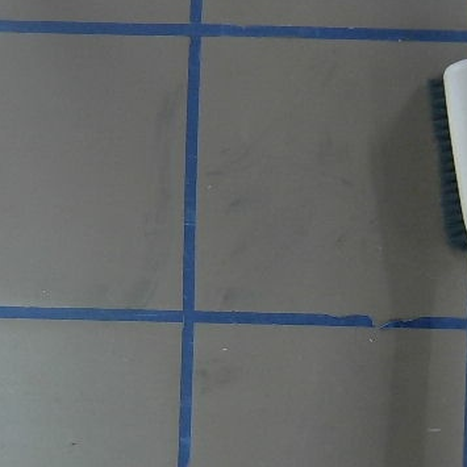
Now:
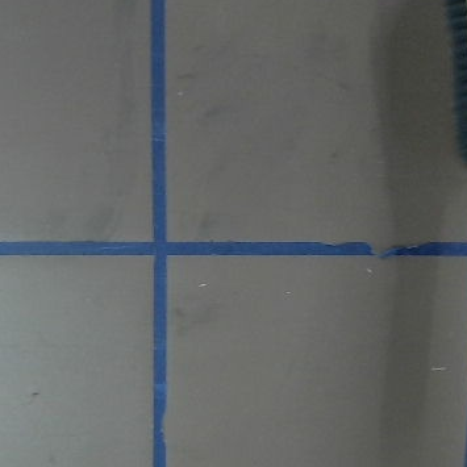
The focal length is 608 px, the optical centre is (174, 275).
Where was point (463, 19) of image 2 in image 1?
[446, 131]
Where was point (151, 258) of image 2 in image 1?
[181, 325]
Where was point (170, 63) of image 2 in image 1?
[201, 162]
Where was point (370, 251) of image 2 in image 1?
[371, 323]
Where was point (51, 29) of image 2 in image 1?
[104, 132]
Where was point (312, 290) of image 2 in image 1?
[321, 356]
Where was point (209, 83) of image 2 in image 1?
[233, 179]
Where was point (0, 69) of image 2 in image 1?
[59, 163]
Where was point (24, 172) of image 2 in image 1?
[74, 249]
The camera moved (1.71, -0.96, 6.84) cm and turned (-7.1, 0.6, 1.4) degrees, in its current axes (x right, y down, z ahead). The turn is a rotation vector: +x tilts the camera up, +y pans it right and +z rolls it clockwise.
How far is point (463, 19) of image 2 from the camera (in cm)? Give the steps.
Match in image 1: (446, 131)
Lens distortion: small
With the camera's turn undone = (446, 131) rotated by (7.1, -0.6, -1.4) degrees = (444, 43)
Parallax in y = 43 - 19 = 24 px
Pixels from centre = 43 - 275 = -232 px
Depth = (focal length * move down - pixels from centre * move ahead) / parallax = (608 * (-0.96) - (-232) * 6.84) / 24 = (-583.68 - (-1586.88)) / 24 = 1003.2 / 24 = 41.8 cm
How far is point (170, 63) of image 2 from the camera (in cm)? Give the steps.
Match in image 1: (201, 162)
Lens distortion: small
With the camera's turn undone = (201, 162) rotated by (7.1, -0.6, -1.4) degrees = (192, 81)
Parallax in x = 192 - 170 = 22 px
Pixels from centre = 192 - 174 = 18 px
Depth = (focal length * move right - pixels from centre * move ahead) / parallax = (608 * 1.71 - 18 * 6.84) / 22 = (1039.68 - 123.12) / 22 = 916.56 / 22 = 41.7 cm
